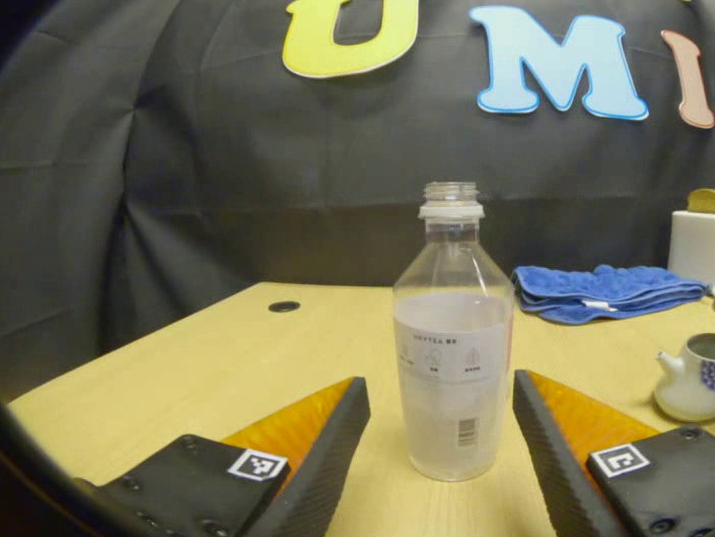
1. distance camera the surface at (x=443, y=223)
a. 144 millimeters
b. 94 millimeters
a
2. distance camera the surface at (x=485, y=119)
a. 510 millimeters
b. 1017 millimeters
a
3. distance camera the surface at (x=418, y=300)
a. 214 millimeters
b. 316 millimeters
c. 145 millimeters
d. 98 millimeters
c
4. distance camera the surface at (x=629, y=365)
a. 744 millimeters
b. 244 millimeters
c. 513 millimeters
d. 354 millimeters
b
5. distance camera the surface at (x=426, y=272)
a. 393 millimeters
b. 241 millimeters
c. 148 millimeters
c
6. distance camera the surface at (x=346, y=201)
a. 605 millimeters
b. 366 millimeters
a
